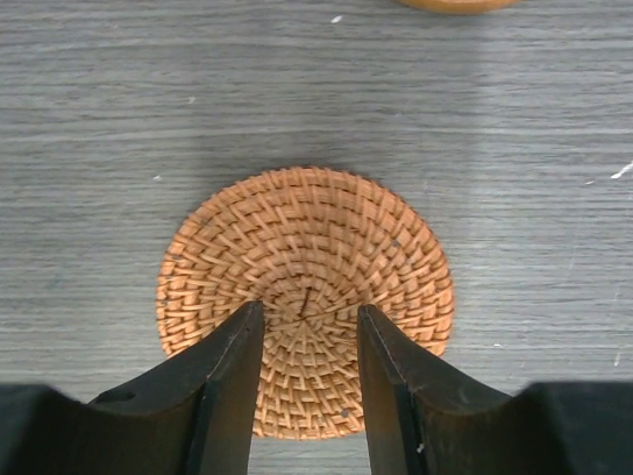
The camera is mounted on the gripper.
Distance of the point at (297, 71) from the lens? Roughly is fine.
About 6 inches
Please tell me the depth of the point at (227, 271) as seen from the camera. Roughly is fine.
About 6 inches
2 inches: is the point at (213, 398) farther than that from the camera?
Yes
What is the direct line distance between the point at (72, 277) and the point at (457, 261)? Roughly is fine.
About 5 inches
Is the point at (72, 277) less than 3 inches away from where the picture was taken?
No
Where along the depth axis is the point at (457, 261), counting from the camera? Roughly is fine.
About 6 inches
